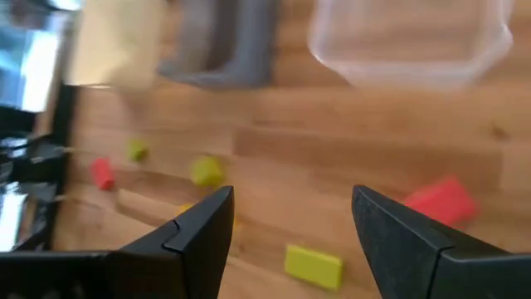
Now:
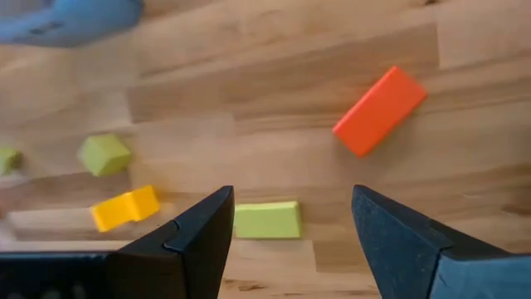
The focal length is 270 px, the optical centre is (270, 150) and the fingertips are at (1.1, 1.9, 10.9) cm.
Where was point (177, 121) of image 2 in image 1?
[267, 164]
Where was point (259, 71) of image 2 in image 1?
[342, 146]
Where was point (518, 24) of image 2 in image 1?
out of view
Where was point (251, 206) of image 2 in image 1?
[302, 249]
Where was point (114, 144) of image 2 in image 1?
[215, 166]
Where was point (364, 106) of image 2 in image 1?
[418, 198]
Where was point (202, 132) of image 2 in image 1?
[282, 178]
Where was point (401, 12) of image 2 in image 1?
[472, 138]
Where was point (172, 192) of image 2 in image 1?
[243, 215]
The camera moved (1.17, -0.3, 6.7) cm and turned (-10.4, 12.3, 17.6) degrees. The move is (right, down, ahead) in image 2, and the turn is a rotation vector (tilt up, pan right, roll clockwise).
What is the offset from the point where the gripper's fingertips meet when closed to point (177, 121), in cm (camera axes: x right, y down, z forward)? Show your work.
Match in image 1: (267, 164)
Lens distortion: small
Corrected for the turn = (267, 164) rotated by (10.4, -12.3, -17.6) degrees = (205, 124)
Shift in x = 205 − 177 = 28 px
Pixels from centre = 205 − 270 = -65 px
Depth = (focal length × move right − pixels from centre × move ahead) ÷ shift = (270 × 1.17 − (-65) × 6.7) ÷ 28 = (315.9 − (-435.5)) ÷ 28 = 751.4 ÷ 28 = 26.8 cm
Right of the camera = (x − centre x) × depth ÷ focal length = (177 − 270) × 26.8 ÷ 270 = -9.2 cm
Down from the camera = (y − centre y) × depth ÷ focal length = (121 − 150) × 26.8 ÷ 270 = -2.9 cm
Offset = (right, down, depth) − fingertips = (-9.2, -2.9, 26.8) − (1.1, 1.9, 10.9) = (-10.3, -4.8, 15.9) cm
If I closed now, would that point be between the fingertips? no
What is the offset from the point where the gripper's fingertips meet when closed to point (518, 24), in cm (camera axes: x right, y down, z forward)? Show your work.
Match in image 1: out of view, so can't triangulate
Depth by eye ≈ 17.8 cm
Right of the camera ≈ 16.5 cm
Down from the camera ≈ -8.4 cm
Offset = (right, down, depth) − fingertips = (16.5, -8.4, 17.8) − (1.1, 1.9, 10.9) = (15.4, -10.3, 6.9) cm
If I closed now, would that point be between the fingertips? no
